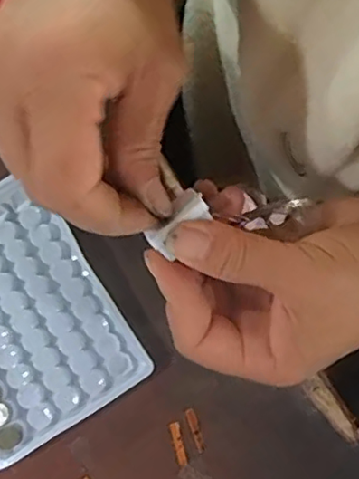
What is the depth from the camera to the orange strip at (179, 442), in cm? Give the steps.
Edges: (173, 421), (184, 468)
Physical size parallel to the image plane ≈ 2.5 cm
Size in pixels = √((184 - 173)² + (468 - 421)²) = 48 px
Focal length ≈ 600 px
Distance = focal length · physical size / size in pixels = 600 · 2.5 / 48 = 31.2 cm
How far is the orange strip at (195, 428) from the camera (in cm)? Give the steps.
Edges: (188, 408), (202, 452)
Physical size parallel to the image plane ≈ 2.4 cm
Size in pixels = √((202 - 188)² + (452 - 408)²) = 46 px
Distance = focal length · physical size / size in pixels = 600 · 2.4 / 46 = 31.3 cm
